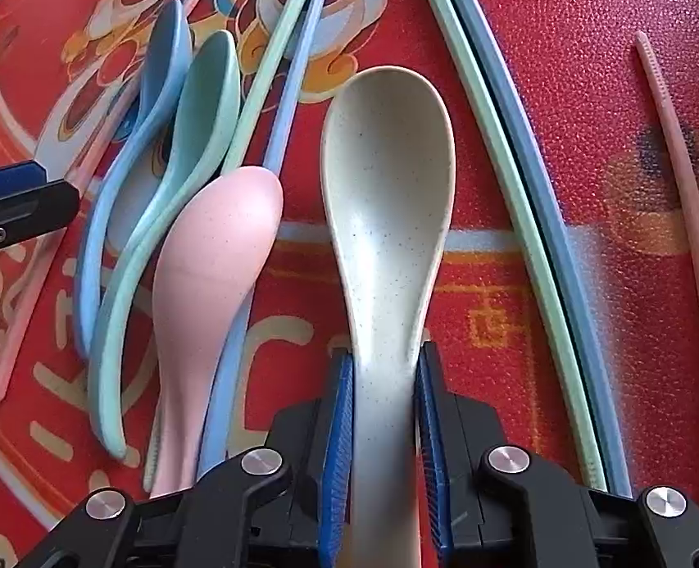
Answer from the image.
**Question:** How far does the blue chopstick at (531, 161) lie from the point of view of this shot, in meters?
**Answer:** 0.130 meters

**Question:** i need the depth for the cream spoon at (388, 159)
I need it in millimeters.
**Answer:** 134 millimeters

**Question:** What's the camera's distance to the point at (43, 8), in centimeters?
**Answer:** 27.6 centimeters

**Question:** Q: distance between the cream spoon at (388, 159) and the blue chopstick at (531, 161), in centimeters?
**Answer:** 4.0 centimeters

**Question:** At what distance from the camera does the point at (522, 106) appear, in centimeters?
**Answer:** 13.6 centimeters

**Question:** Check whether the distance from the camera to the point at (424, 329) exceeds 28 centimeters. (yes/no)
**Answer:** No

